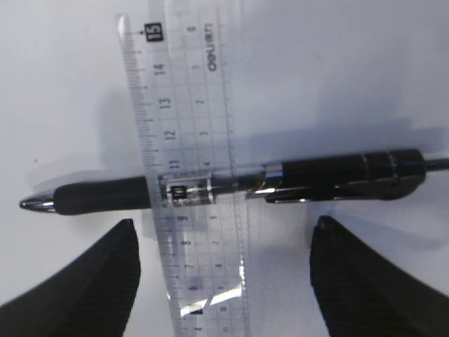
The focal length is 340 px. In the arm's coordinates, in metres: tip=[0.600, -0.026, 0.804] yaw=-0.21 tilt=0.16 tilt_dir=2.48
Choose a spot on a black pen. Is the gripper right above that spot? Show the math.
Black pen: pixel (231, 184)
Going straight down, the gripper lands at: (222, 227)
Gap right in the picture ≈ 0.003 m
Gap up in the picture ≈ 0.017 m
Picture right, in the arm's axes = (cos(yaw), sin(yaw)) = (cos(-0.21), sin(-0.21)) = (0.978, -0.208)
Picture up, in the arm's axes = (-sin(yaw), cos(yaw)) = (0.208, 0.978)
Move = gap right · picture right + gap up · picture up = 0.003 · (0.978, -0.208) + 0.017 · (0.208, 0.978) = (0.006, 0.016) m
Goal = tip + move = (0.600, -0.026) + (0.006, 0.016) = (0.606, -0.010) m
Length of the move = √(0.006² + 0.016²) = 0.017 m
Lined up (within 0.02 m)? 0.017 < 0.02, so yes
